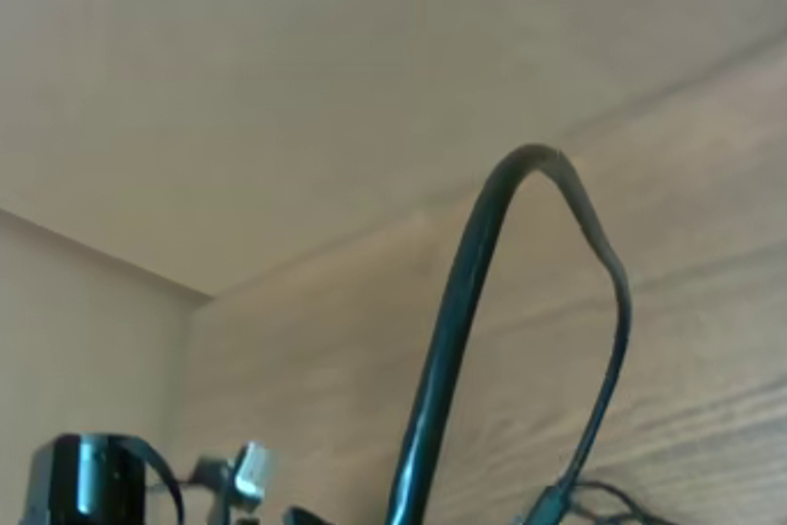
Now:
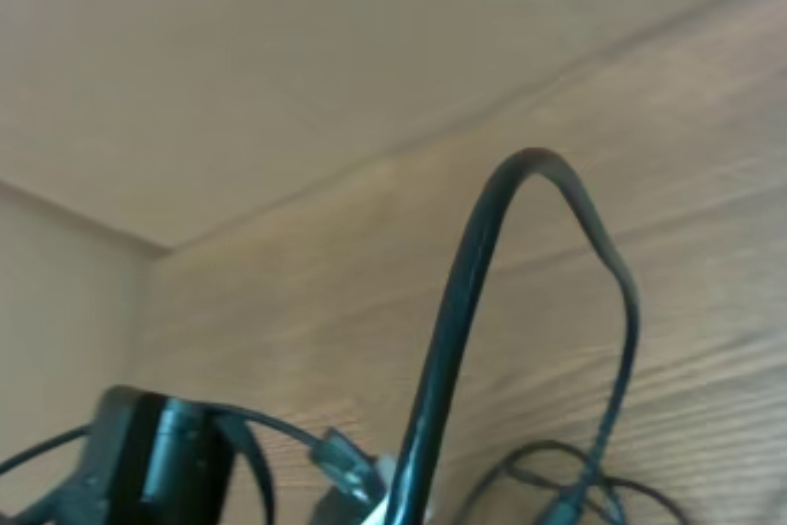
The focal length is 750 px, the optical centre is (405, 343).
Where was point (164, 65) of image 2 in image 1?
[212, 123]
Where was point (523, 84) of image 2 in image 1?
[556, 135]
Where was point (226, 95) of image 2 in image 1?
[270, 150]
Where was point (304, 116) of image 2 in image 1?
[344, 169]
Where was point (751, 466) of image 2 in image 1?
out of view
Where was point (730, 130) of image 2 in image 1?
[761, 178]
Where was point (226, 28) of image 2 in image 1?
[272, 89]
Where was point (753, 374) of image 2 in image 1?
out of view
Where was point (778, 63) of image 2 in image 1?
out of view
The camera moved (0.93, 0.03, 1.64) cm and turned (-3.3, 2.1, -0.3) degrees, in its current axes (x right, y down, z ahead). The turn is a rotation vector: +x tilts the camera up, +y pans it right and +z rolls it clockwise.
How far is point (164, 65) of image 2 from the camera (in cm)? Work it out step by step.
Match in image 1: (212, 123)
Lens distortion: small
With the camera's turn undone = (212, 123) rotated by (3.3, -2.1, 0.3) degrees = (180, 72)
Disparity in x = 180 - 164 = 16 px
Pixels from centre = 180 - 405 = -225 px
Depth = (focal length · move right - pixels from centre · move ahead) / disparity = (750 · 0.93 - (-225) · 1.64) / 16 = (697.5 - (-369)) / 16 = 1066.5 / 16 = 66.7 cm
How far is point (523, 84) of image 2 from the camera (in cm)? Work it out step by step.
Match in image 1: (556, 135)
Lens distortion: small
With the camera's turn undone = (556, 135) rotated by (3.3, -2.1, 0.3) degrees = (531, 90)
Disparity in x = 531 - 523 = 8 px, too small to triangulate
Estimated depth ≈ 64.8 cm
